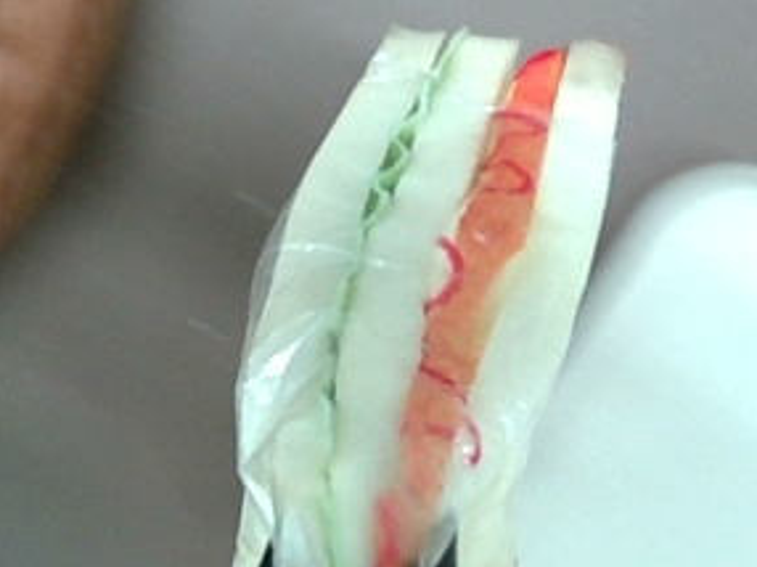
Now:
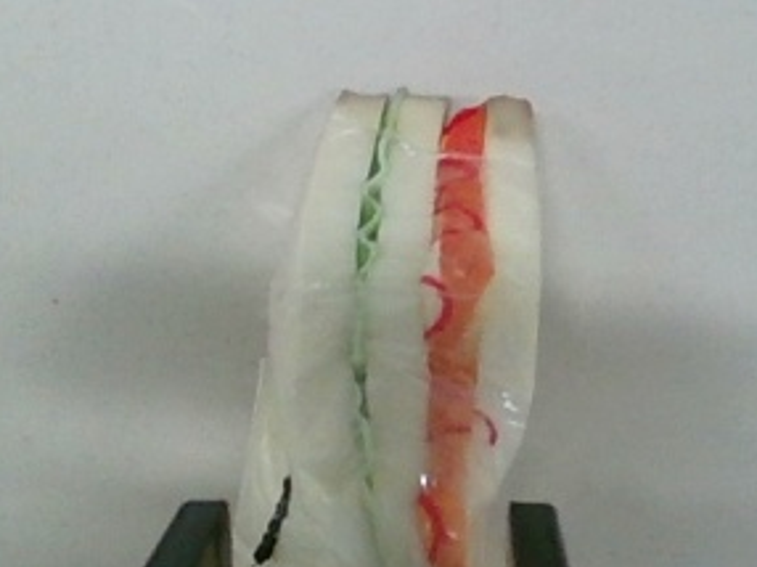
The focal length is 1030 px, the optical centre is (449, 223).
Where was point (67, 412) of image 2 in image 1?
out of view
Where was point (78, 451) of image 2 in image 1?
out of view
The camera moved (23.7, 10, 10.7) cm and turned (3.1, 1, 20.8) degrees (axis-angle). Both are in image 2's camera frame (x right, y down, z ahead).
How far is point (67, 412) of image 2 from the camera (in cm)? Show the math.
In image 1: out of view, so can't triangulate
Depth by eye ≈ 24.5 cm
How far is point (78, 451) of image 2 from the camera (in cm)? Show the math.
In image 1: out of view, so can't triangulate
Depth by eye ≈ 24.6 cm
